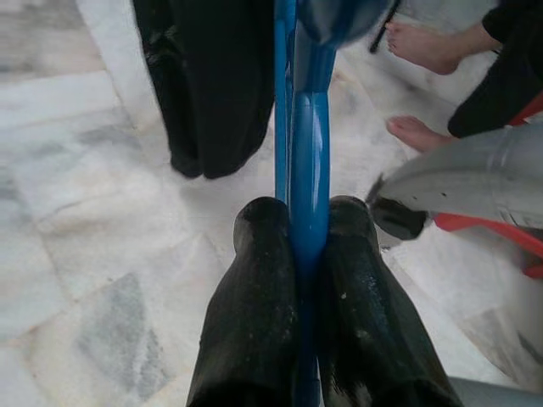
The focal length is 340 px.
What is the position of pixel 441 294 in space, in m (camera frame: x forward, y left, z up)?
(0.866, -0.437, -0.228)

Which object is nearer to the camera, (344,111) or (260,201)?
(260,201)

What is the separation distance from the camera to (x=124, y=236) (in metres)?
0.74

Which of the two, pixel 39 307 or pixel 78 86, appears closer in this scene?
pixel 39 307

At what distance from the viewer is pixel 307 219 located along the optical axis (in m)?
0.08

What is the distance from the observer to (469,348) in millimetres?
845

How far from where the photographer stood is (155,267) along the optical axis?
28.91 inches

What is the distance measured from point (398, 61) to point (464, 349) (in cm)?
83.0

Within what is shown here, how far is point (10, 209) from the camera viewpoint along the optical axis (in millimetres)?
705

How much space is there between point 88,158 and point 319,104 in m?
0.82

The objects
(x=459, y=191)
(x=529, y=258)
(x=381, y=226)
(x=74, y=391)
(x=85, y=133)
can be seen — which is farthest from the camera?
(x=529, y=258)

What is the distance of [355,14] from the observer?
6.9 cm

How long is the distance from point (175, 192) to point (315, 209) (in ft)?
2.45

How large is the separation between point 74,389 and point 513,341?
103.5cm

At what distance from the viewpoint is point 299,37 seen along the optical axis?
71 mm

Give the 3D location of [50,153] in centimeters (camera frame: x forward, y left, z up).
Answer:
(75.7, 50.0, 12.1)

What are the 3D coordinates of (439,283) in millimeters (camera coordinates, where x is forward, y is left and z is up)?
(872, -433, -200)

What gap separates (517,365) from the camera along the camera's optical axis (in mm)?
860

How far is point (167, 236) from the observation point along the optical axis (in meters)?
0.76

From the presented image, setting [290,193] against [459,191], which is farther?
[459,191]

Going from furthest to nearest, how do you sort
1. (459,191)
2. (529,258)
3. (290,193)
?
(529,258), (459,191), (290,193)

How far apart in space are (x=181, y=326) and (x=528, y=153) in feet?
2.18

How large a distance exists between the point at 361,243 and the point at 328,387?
1.15 inches
